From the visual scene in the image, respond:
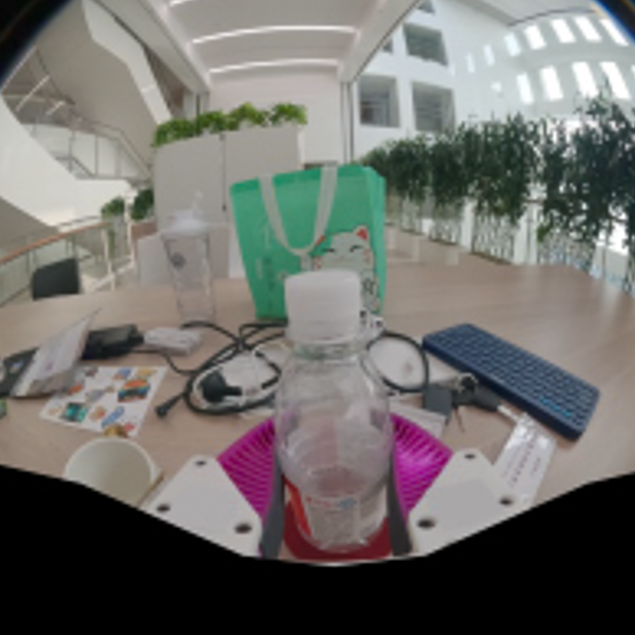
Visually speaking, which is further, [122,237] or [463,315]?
[122,237]

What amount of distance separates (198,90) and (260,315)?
8.161m

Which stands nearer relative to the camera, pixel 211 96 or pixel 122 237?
pixel 122 237

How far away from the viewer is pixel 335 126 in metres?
5.579

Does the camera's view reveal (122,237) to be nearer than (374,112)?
Yes

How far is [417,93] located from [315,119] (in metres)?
2.468

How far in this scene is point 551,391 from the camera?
226 mm

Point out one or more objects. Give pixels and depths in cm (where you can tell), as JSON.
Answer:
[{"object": "paper cup", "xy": [109, 466]}, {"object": "green bag", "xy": [309, 230], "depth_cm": 43.4}, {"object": "clear plastic bottle", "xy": [328, 417]}, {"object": "white cap", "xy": [322, 302]}, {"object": "flat dark keyboard", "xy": [508, 374], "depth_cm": 27.1}, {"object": "tall clear glass", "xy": [191, 263]}]

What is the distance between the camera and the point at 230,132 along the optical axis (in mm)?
2227

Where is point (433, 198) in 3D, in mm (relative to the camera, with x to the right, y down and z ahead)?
(1360, -1410, 2973)

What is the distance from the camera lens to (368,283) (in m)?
0.449

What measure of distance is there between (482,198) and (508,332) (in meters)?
2.428

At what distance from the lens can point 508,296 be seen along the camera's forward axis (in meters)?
0.572

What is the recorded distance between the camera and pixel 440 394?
26.6cm

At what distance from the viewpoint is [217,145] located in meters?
2.261

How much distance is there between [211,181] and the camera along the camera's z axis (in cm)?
239.0

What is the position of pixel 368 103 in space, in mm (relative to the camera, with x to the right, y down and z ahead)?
(1054, -4777, 4976)

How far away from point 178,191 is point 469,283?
2722 millimetres
